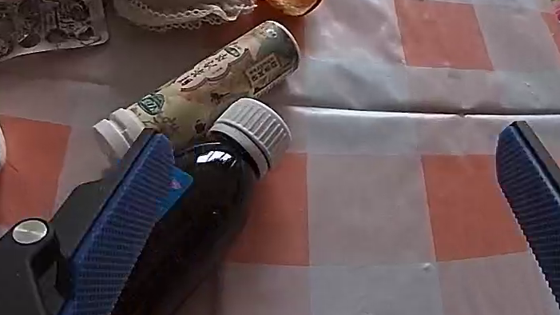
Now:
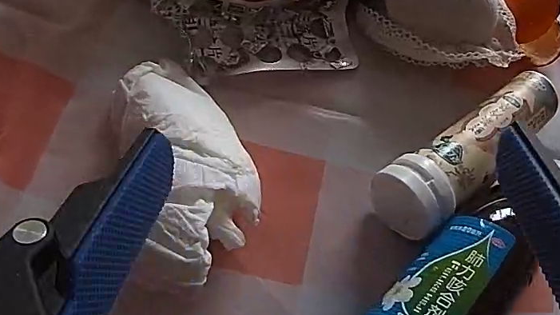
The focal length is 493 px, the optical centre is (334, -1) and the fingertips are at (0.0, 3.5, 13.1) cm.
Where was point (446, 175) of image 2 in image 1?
[143, 124]
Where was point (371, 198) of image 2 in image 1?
[105, 154]
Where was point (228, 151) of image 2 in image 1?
out of view
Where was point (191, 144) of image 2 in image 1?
out of view
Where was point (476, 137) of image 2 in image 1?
[182, 87]
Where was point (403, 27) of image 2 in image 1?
out of view
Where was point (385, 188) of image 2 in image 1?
[99, 141]
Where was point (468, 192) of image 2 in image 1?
[178, 140]
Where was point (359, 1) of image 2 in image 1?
out of view
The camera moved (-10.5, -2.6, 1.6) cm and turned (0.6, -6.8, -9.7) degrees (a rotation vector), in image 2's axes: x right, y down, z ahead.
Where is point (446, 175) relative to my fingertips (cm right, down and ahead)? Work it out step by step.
In image 1: (143, 124)
Lens distortion: too large to triangulate
Estimated depth ≈ 17.5 cm
Right of the camera ≈ 4.3 cm
Down from the camera ≈ 6.7 cm
From the fingertips = (right, down, depth) - fingertips = (4.3, 6.7, 17.5) - (0.0, 3.5, 13.1) = (4.3, 3.2, 4.4) cm
Between the fingers? no
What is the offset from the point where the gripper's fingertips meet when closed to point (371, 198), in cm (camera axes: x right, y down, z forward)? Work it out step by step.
In image 1: (105, 154)
Lens distortion: too large to triangulate
Estimated depth ≈ 18.2 cm
Right of the camera ≈ 1.5 cm
Down from the camera ≈ 7.8 cm
From the fingertips = (right, down, depth) - fingertips = (1.5, 7.8, 18.2) - (0.0, 3.5, 13.1) = (1.5, 4.3, 5.1) cm
Between the fingers? no
